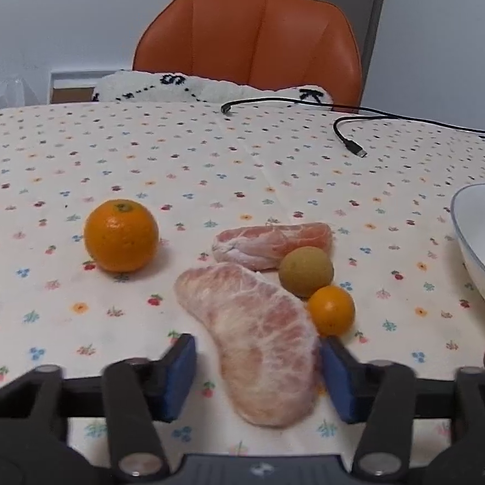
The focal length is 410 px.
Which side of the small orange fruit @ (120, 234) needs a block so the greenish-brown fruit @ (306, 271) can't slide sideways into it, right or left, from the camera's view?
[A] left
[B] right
[B]

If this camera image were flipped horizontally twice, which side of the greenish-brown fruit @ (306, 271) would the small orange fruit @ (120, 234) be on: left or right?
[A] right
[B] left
[B]

